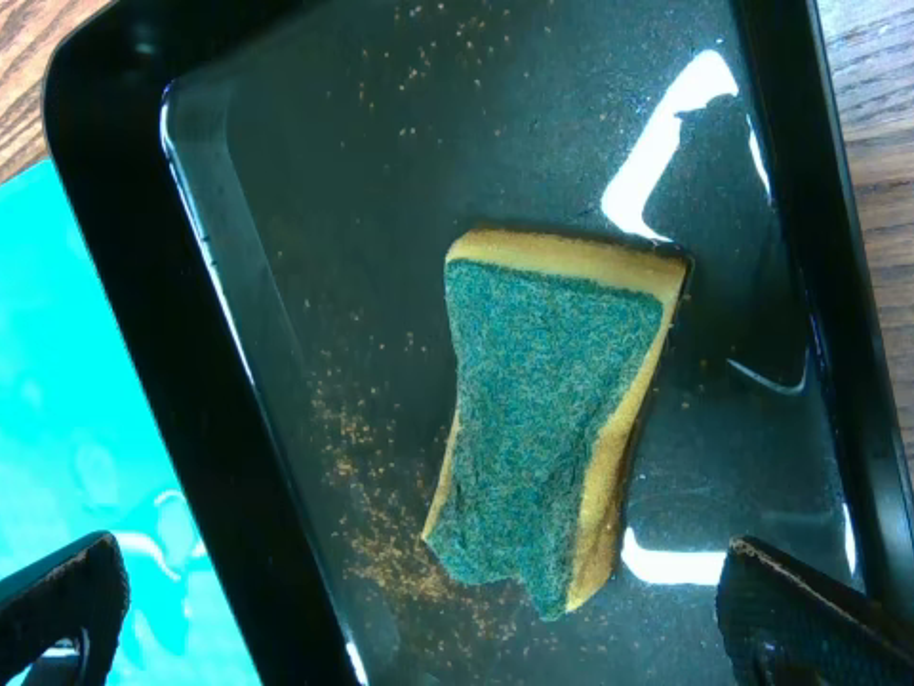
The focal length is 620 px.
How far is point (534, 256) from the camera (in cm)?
14.3
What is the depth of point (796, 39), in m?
0.115
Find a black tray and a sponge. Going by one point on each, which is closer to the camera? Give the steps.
Black tray: pixel (254, 248), depth ≈ 20.4 cm
Sponge: pixel (549, 429), depth ≈ 14.8 cm
Depths: 14.8 < 20.4
Closer: sponge
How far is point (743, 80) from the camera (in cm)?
13.3
